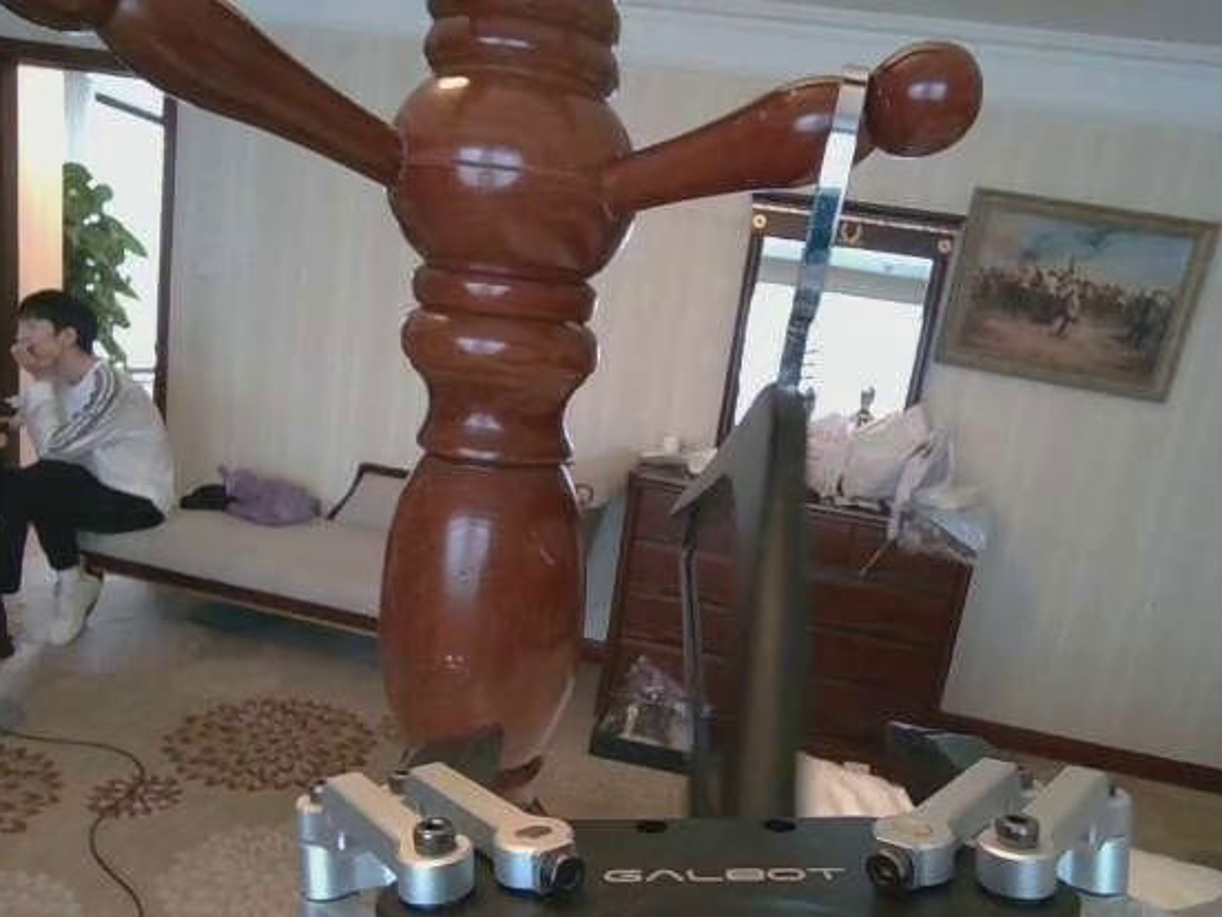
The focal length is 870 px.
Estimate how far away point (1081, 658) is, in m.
3.275
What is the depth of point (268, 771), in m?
2.401
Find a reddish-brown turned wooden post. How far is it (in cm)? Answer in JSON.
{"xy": [510, 167], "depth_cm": 27.6}
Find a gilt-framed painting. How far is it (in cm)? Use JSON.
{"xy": [1072, 293], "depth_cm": 303.8}
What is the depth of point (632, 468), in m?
2.985
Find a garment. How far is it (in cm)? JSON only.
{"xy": [102, 426], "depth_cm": 290.1}
